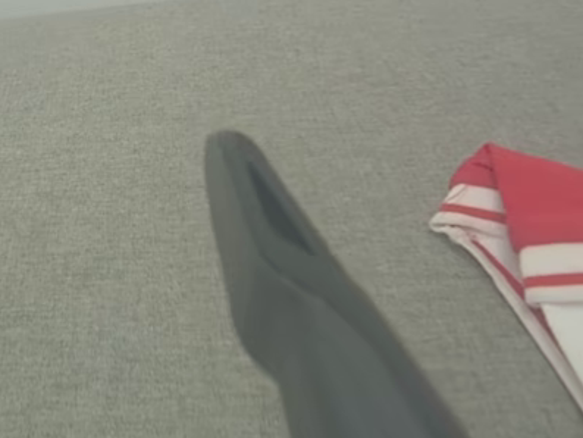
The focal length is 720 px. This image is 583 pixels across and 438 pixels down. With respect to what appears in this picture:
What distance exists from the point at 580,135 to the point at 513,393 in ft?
0.438

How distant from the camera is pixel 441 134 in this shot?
1.078 ft

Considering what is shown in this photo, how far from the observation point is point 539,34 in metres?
0.401

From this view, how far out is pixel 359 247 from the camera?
278 millimetres

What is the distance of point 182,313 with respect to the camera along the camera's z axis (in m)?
0.253

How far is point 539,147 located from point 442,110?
42 mm

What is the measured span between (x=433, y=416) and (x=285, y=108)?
0.933 ft

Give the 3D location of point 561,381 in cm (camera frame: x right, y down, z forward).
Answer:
(7.6, 4.6, 24.3)

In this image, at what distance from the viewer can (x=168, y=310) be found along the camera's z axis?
25.3 centimetres

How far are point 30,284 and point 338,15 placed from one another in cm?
26.4

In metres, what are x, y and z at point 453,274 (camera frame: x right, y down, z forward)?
(0.053, 0.017, 0.271)

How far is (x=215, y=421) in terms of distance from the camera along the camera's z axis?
22.7 cm

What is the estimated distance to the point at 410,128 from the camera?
332 mm

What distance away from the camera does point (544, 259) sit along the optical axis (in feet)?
0.823

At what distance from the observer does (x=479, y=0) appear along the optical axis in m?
0.446

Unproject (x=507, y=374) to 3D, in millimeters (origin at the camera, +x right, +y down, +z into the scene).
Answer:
(61, 44, 244)

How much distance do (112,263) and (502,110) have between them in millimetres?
185
